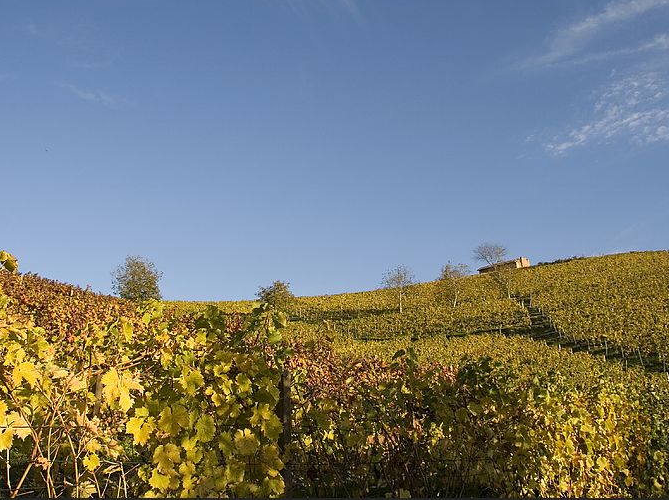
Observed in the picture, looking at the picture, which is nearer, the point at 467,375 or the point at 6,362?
the point at 6,362

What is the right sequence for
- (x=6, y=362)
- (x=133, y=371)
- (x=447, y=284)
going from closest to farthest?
1. (x=6, y=362)
2. (x=133, y=371)
3. (x=447, y=284)

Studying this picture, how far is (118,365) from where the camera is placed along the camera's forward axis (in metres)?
3.24

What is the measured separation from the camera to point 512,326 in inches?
1575

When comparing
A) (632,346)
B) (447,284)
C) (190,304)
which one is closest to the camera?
(632,346)

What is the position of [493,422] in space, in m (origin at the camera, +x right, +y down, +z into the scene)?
(1.50, 1.64, 5.34)

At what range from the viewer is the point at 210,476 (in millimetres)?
2978

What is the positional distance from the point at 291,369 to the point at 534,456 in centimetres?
254

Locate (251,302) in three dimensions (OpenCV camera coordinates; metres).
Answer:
(-8.60, 5.45, 56.75)

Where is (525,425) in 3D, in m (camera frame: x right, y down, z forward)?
(1.83, 1.68, 5.41)

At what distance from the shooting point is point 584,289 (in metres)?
49.5

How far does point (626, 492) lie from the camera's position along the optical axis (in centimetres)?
753

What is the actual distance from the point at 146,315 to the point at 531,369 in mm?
22555

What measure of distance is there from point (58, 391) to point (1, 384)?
11.8 inches

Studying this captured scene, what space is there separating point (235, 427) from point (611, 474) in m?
5.62

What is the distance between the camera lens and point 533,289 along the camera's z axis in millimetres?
54088

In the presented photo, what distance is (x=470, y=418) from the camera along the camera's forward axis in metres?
5.26

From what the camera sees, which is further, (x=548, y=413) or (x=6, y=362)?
(x=548, y=413)

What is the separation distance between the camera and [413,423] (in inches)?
208

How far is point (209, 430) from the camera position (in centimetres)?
295

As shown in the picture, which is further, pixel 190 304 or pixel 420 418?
pixel 190 304

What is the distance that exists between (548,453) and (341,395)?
217cm

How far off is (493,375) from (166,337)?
2978 mm
